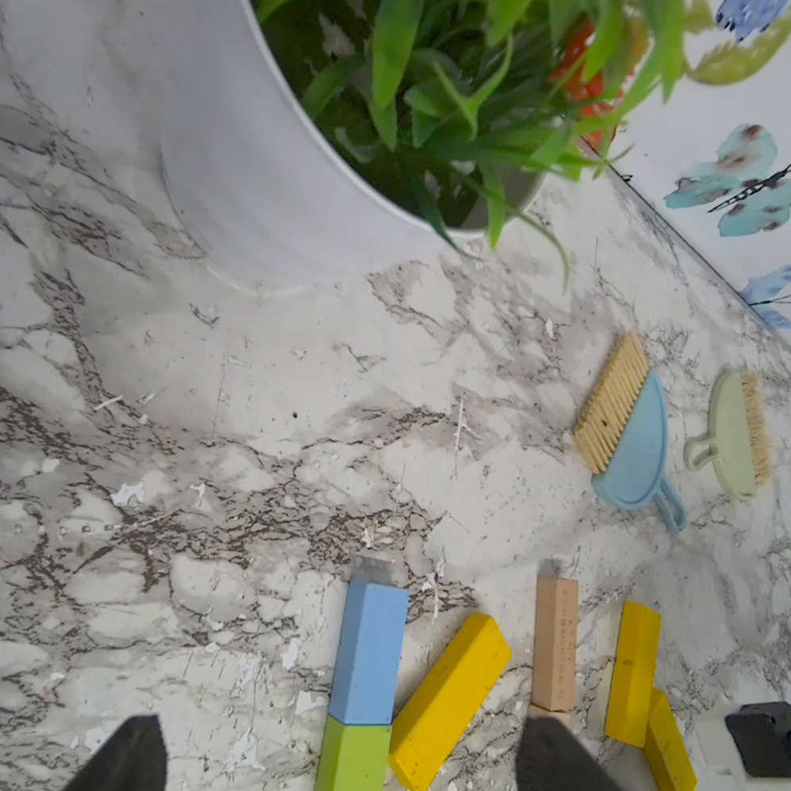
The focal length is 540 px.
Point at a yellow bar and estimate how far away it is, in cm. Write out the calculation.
Pixel: (438, 712)
Opposite edges: (397, 776), (495, 622)
Size in the image = √((495 − 397)² + (776 − 622)²) = 183 px
Real size ≈ 9.3 cm
Distance = focal length × real size / size in the image = 540 × 9.3 / 183 = 27.4 cm
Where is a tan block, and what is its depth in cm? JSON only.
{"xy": [556, 629], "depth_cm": 34.2}
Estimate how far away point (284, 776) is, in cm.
24.5
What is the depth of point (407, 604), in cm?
27.2
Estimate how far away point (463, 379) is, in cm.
32.8
